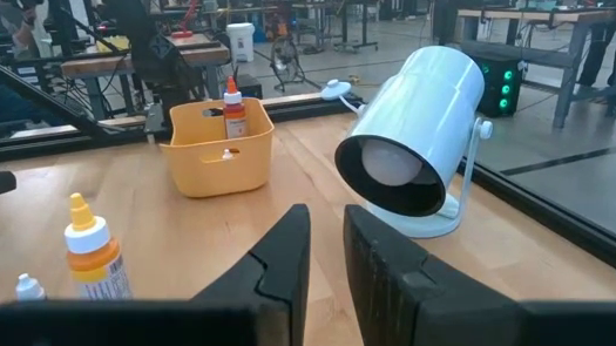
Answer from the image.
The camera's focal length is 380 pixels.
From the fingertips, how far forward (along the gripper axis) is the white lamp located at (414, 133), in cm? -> 21.5 centimetres
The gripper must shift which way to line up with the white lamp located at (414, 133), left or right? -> right
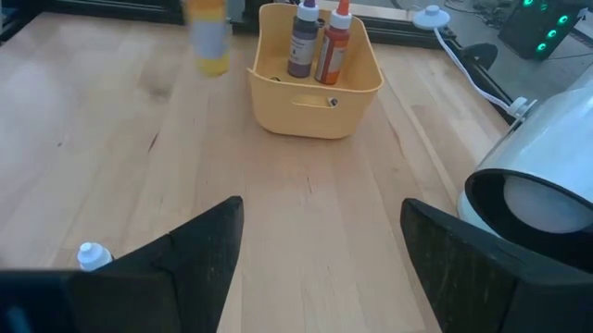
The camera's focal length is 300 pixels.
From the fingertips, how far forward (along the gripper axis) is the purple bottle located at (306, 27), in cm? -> 30.6 centimetres
